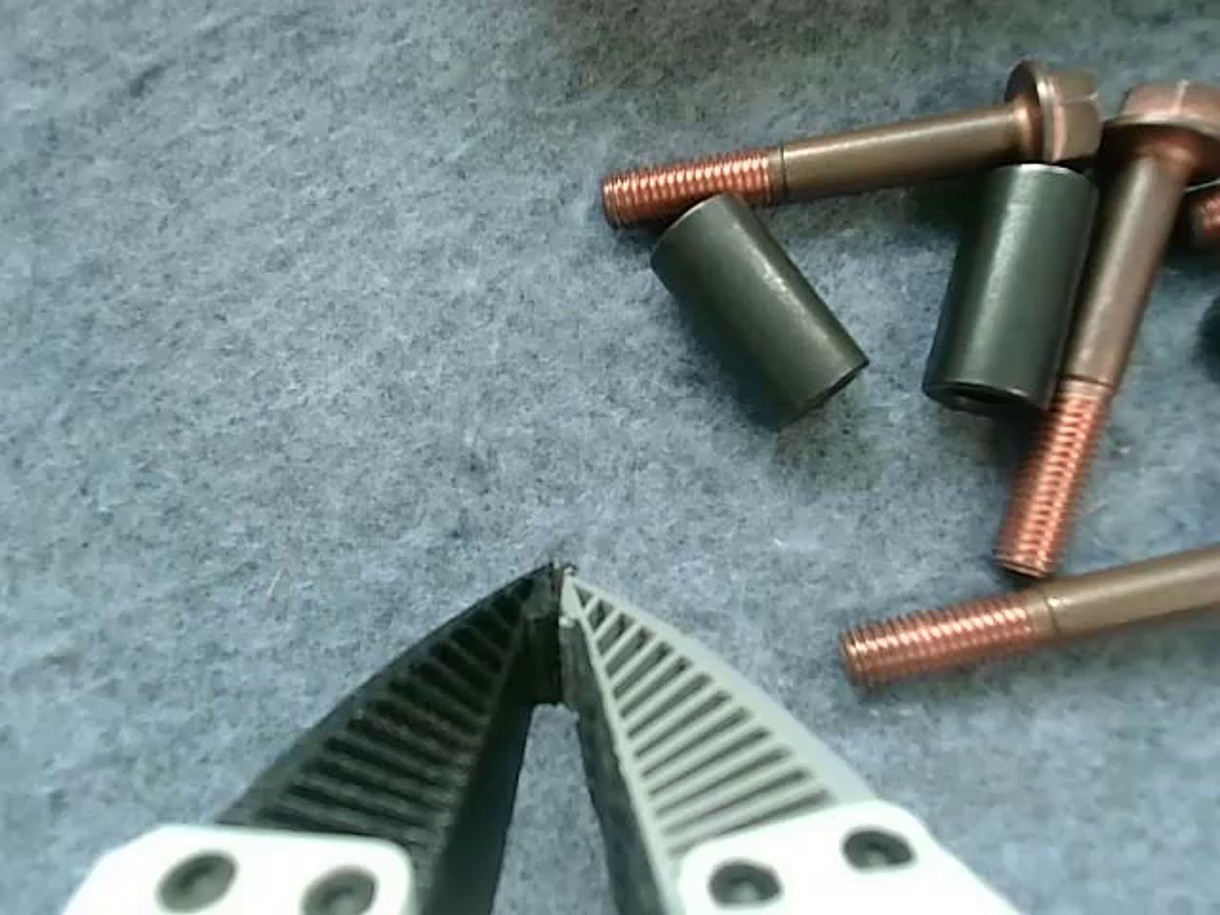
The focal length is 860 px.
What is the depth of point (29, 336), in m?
0.159
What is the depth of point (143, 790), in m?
0.145
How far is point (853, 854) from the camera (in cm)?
7.7
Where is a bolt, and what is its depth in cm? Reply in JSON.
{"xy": [1163, 143], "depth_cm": 12.4}
